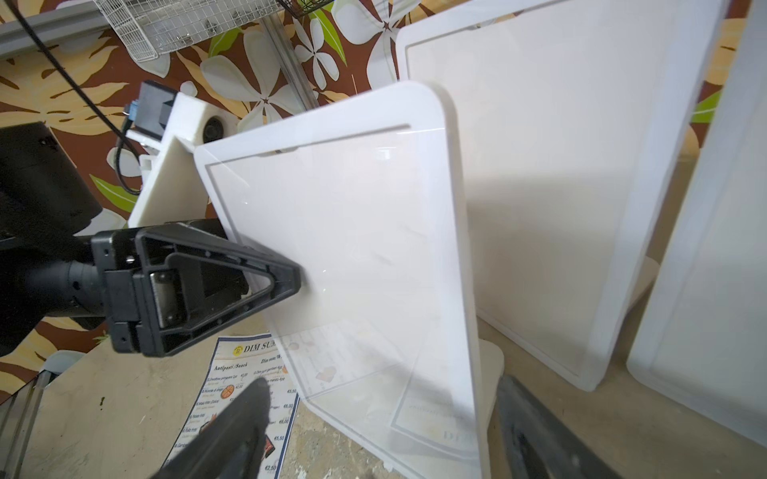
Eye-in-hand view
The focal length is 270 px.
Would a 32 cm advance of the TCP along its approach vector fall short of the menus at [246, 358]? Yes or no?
no
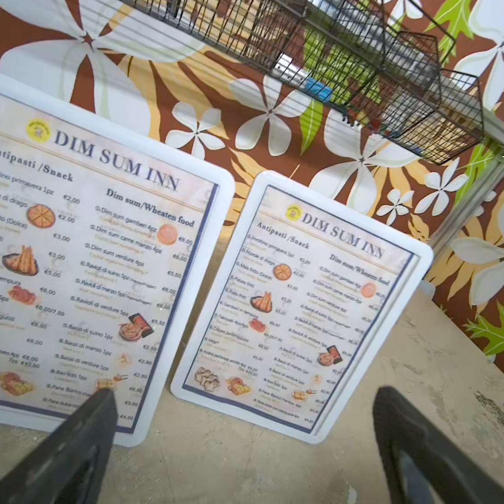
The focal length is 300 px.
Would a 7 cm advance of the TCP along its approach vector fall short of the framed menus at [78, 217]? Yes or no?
yes
